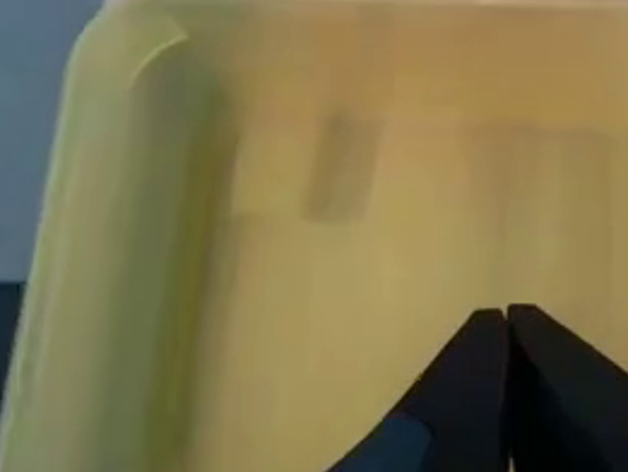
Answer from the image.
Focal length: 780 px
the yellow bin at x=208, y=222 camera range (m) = 0.230
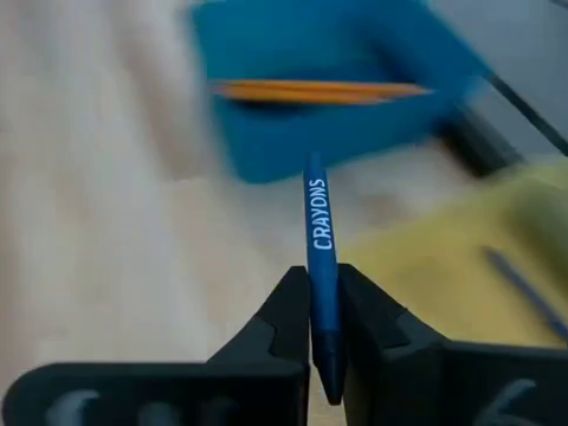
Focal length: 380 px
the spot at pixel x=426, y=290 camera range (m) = 0.246
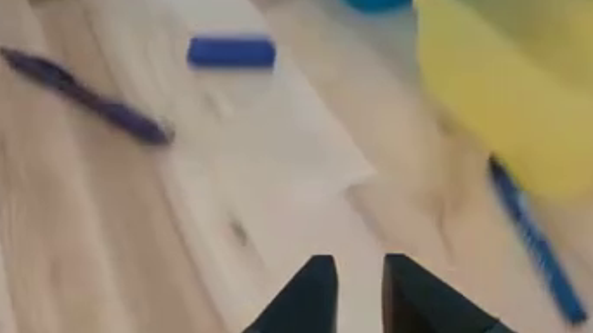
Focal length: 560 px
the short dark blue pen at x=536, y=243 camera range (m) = 0.250
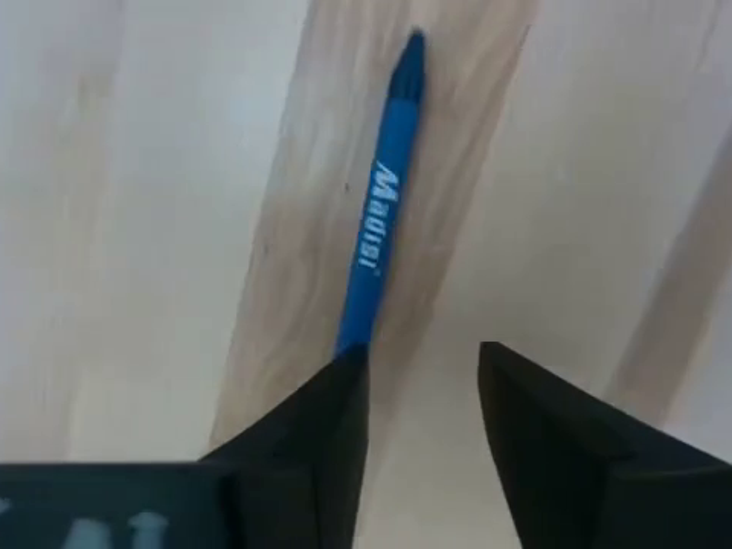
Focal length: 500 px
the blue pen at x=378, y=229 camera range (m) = 0.110
